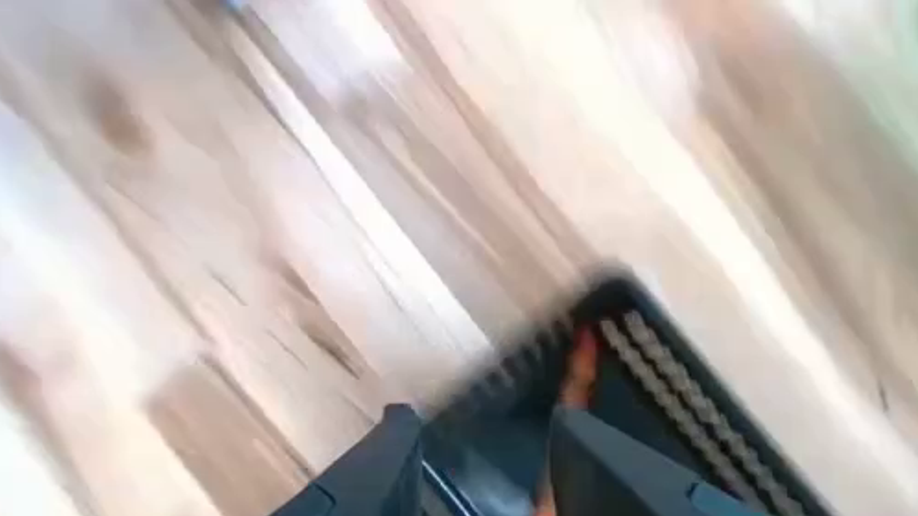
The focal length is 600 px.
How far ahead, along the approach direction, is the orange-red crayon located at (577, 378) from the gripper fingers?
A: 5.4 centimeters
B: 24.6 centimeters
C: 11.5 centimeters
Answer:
C: 11.5 centimeters
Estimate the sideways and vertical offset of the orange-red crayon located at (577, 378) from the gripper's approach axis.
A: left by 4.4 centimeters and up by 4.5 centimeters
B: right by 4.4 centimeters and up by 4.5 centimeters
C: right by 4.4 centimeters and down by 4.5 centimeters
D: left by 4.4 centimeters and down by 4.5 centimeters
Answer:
C: right by 4.4 centimeters and down by 4.5 centimeters
